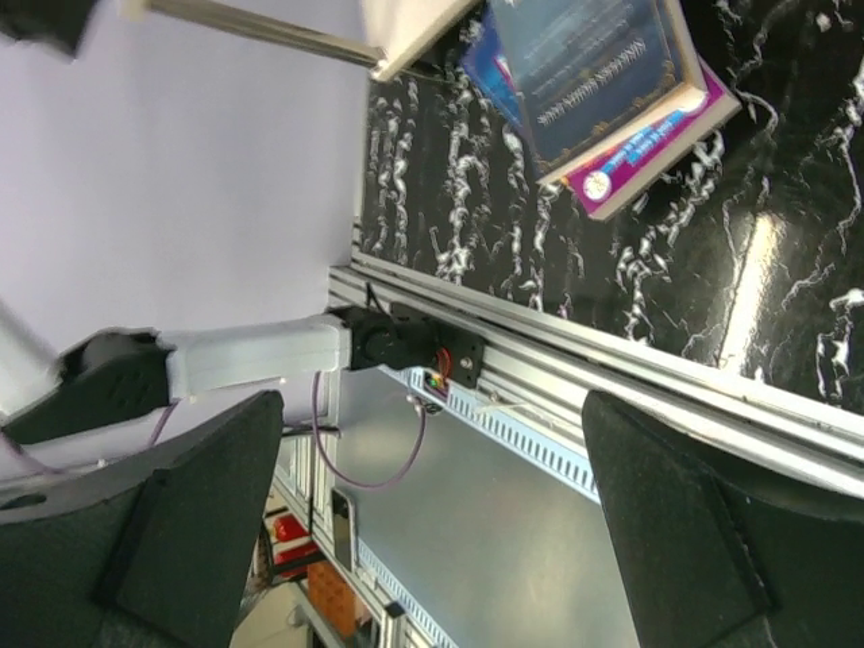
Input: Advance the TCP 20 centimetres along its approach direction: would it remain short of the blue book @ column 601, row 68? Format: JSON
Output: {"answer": true}
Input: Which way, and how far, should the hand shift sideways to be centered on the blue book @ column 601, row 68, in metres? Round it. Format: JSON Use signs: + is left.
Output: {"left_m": -0.13}
